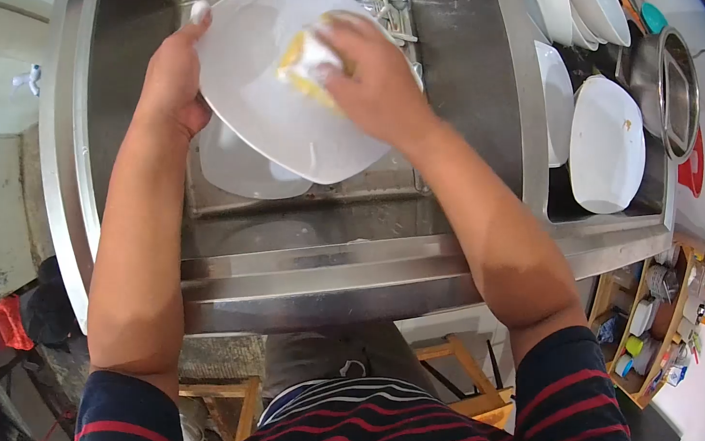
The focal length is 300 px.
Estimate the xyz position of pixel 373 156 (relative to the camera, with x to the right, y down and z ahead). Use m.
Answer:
(0.022, -0.063, 0.289)

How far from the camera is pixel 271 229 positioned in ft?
1.77

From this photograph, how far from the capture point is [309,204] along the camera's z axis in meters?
0.55

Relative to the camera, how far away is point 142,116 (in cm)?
16.6

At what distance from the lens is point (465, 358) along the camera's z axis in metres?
1.24

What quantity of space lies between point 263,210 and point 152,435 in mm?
433

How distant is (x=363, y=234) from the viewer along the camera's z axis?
0.58 metres

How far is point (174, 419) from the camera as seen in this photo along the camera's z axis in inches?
7.74

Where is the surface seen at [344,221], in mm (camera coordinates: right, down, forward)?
(-16, 2, 569)

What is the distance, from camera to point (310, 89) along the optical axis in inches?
10.75

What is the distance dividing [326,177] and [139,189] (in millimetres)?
155

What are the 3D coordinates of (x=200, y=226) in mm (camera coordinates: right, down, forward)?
(-292, 7, 520)

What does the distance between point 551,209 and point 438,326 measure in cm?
113.0

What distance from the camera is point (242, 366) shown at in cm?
133.0

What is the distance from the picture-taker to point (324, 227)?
0.56 m
